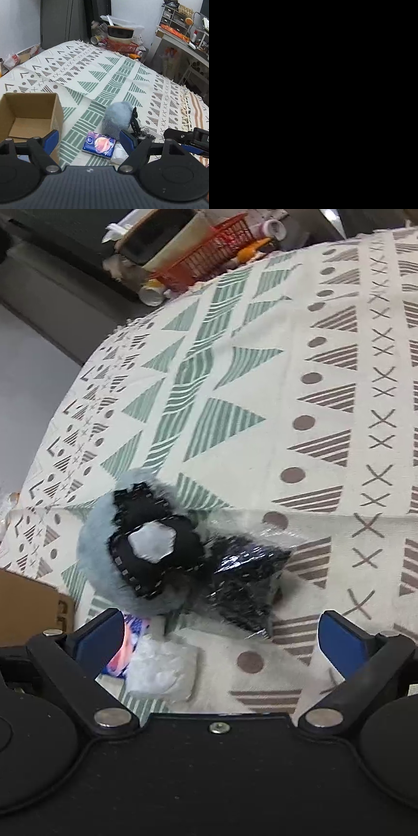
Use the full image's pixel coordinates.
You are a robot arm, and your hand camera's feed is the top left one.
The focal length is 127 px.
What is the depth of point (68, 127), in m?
0.327
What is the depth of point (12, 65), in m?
1.148
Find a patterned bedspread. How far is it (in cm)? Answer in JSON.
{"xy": [107, 70], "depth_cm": 53.4}
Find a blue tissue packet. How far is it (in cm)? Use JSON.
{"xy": [99, 145], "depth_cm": 27.7}
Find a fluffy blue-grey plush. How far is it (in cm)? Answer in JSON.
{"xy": [116, 119], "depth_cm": 27.8}
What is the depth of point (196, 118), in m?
0.399
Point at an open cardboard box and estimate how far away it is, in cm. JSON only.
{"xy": [22, 117], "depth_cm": 33.0}
